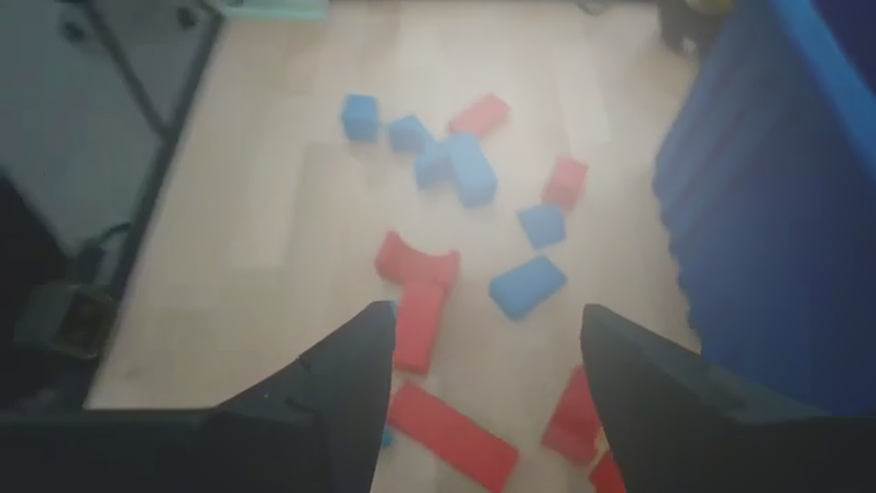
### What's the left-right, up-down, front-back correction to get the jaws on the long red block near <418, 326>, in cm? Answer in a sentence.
The long red block near <418, 326> is 3 centimetres to the left, 10 centimetres down and 18 centimetres forward.

